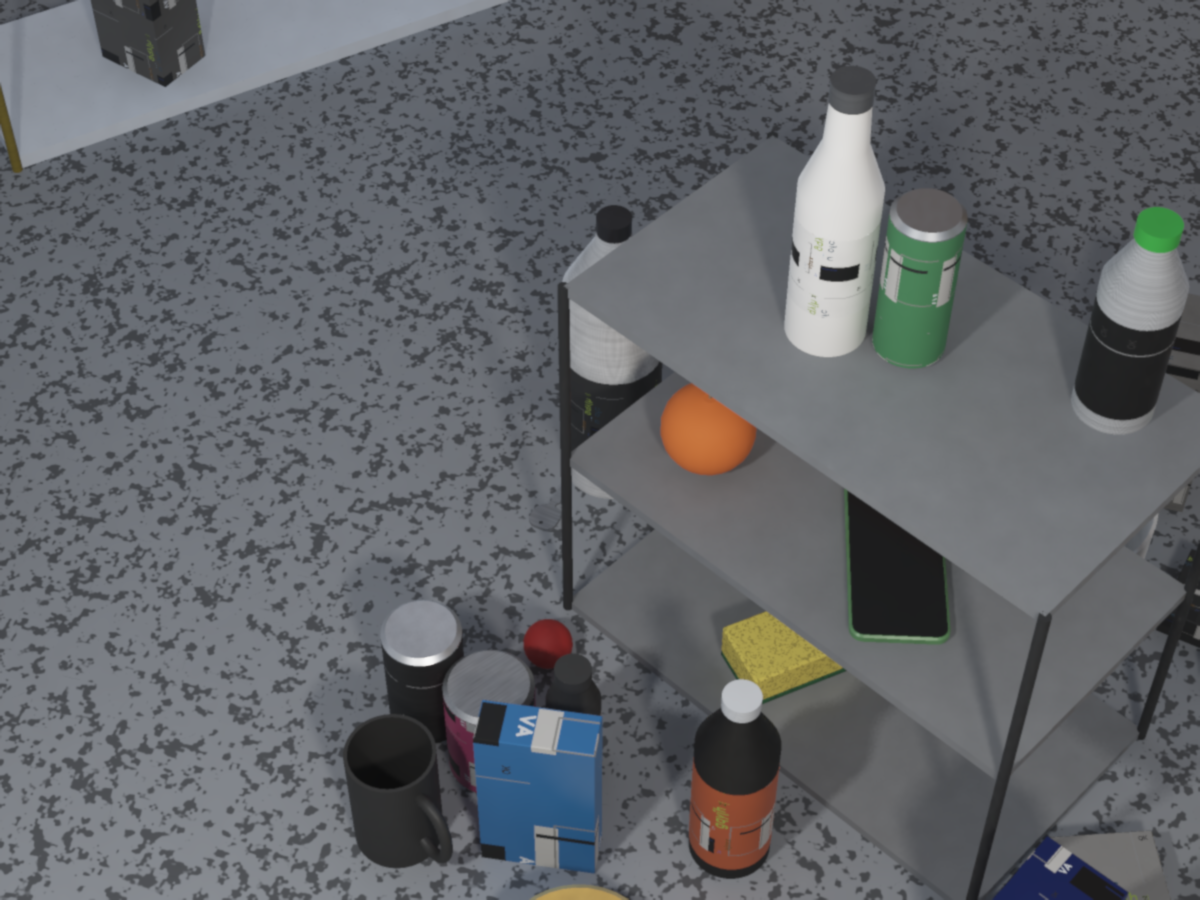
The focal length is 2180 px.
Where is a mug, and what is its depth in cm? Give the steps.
Pixel: (401, 812)
Opposite edges: (349, 799), (439, 784)
Size in the image = sqrt((439 - 349)**2 + (799 - 784)**2) = 91 px
Actual size ~ 7.0 cm
Distance = focal length * actual size / size in the image = 2180 * 7.0 / 91 = 167.7 cm
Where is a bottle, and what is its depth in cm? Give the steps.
Pixel: (836, 225)
Opposite edges: (796, 205), (881, 216)
Size in the image = sqrt((881 - 796)**2 + (216 - 205)**2) = 86 px
Actual size ~ 5.8 cm
Distance = focal length * actual size / size in the image = 2180 * 5.8 / 86 = 147.0 cm
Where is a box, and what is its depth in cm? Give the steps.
Pixel: (539, 785)
Opposite edges: (476, 778), (601, 795)
Size in the image = sqrt((601 - 476)**2 + (795 - 778)**2) = 126 px
Actual size ~ 9.7 cm
Distance = focal length * actual size / size in the image = 2180 * 9.7 / 126 = 167.8 cm
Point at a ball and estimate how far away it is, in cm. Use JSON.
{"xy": [547, 642], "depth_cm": 185.1}
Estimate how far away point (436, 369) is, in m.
2.114
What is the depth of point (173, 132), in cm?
234.4
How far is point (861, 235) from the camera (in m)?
1.493
